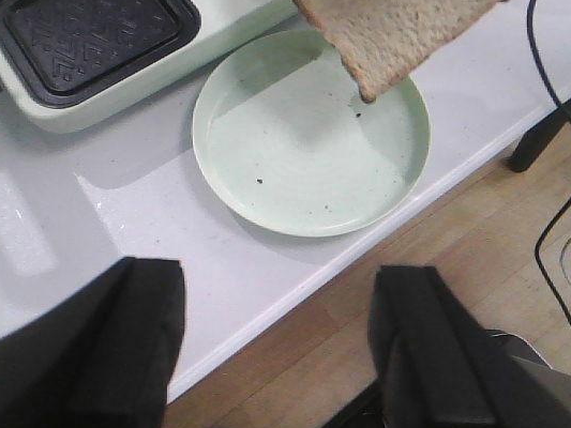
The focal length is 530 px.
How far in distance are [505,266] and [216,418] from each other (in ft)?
2.344

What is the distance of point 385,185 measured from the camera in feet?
1.333

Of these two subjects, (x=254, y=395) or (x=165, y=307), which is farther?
(x=254, y=395)

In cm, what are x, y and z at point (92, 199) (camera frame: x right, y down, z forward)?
(-14.8, -1.1, 40.7)

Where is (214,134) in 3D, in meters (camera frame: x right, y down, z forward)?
(-0.057, -0.064, 0.420)

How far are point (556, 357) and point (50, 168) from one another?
43.83 inches

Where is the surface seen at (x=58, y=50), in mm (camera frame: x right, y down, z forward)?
(-169, -121, 387)

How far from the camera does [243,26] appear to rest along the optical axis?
0.407 metres

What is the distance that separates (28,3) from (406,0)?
11.42 inches

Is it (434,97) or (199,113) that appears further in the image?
(434,97)

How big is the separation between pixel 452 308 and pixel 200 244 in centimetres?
31.1

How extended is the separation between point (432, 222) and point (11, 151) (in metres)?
1.019

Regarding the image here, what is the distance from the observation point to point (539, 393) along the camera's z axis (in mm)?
79

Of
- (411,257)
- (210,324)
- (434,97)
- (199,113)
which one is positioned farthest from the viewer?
(411,257)

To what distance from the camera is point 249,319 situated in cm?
37.7

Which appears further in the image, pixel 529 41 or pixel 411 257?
pixel 411 257

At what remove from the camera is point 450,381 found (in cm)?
8.2

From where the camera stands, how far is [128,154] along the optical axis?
0.419 m

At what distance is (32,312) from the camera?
0.378m

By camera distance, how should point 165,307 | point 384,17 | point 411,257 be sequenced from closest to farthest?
point 165,307, point 384,17, point 411,257

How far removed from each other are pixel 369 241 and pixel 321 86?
138 millimetres

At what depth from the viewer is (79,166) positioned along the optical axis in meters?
0.415

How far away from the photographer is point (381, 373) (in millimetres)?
107
